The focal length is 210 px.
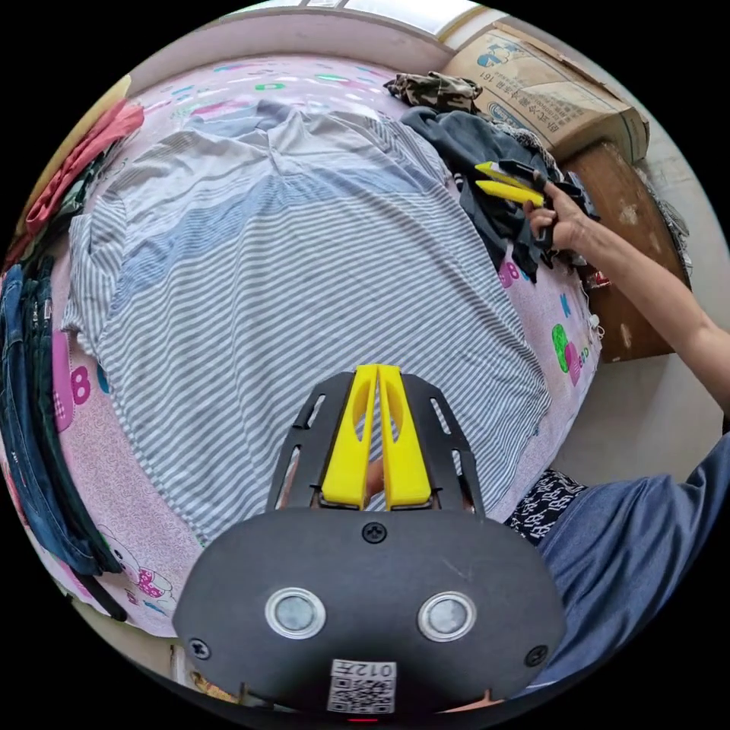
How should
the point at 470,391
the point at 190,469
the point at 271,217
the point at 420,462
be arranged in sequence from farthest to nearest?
the point at 470,391 > the point at 271,217 > the point at 190,469 > the point at 420,462

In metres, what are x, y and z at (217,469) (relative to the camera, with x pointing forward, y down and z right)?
(0.160, 0.093, -0.140)

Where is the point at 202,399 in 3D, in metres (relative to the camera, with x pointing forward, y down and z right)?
(0.162, 0.026, -0.151)

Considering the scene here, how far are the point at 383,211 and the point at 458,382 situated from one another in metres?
0.263

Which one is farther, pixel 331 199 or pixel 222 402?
pixel 331 199

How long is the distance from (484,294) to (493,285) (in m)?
0.034

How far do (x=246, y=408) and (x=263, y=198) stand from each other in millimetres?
252

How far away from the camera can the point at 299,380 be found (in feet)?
0.662

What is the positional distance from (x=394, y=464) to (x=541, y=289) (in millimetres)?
637

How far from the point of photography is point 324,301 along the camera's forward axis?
0.716ft

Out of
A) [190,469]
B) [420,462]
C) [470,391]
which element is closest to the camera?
[420,462]

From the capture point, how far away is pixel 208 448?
0.522ft

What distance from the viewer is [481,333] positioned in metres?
0.302

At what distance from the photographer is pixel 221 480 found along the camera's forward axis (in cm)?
16.0

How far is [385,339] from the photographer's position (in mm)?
237

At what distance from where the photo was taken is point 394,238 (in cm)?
26.1

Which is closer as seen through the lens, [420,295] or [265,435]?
[265,435]

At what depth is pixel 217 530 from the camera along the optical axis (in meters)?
0.143

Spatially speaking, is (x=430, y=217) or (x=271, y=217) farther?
(x=430, y=217)

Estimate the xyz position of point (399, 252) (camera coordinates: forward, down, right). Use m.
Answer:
(0.261, -0.159, 0.043)

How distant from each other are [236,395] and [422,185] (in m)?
0.445

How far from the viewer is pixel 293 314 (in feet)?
0.673

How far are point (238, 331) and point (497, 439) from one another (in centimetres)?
36.0
